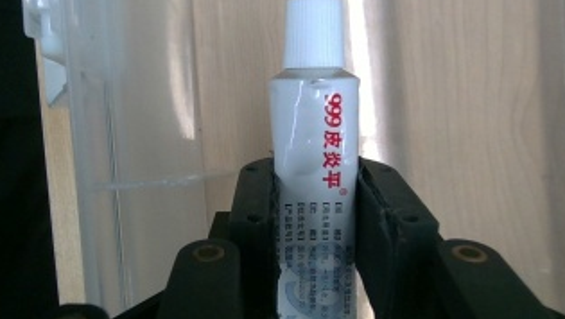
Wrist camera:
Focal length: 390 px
Which is at a greater distance from the camera, pixel (347, 183) or pixel (558, 27)?
=> pixel (558, 27)
please estimate depth for pixel (117, 18)
A rough figure will do.
=> 18 centimetres
Distance of pixel (286, 138) from the lens? A rough figure will do.
=> 9 centimetres
From the camera, how far is pixel (135, 99)? A rough figure will do.
=> 18 centimetres
For this image, determine the depth of pixel (122, 284). A rough figure will do.
=> 18 centimetres
